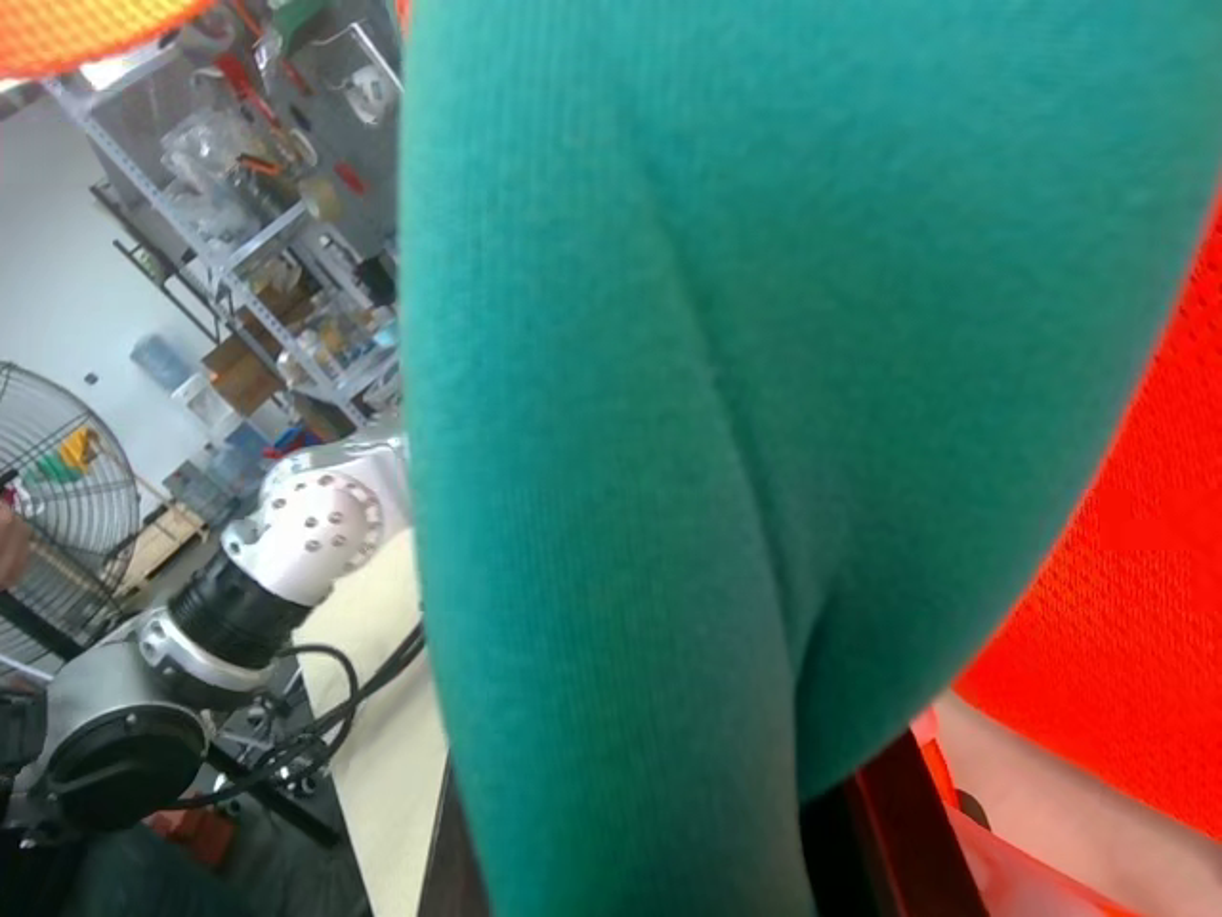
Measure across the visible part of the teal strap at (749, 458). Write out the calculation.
Actual size ≈ 5.3 cm
Edge pixels: (411, 458), (1098, 458)
Size in the image = 1098 - 411 = 687 px
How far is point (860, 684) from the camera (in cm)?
6.1
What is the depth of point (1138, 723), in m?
0.178
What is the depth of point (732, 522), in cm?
5.2
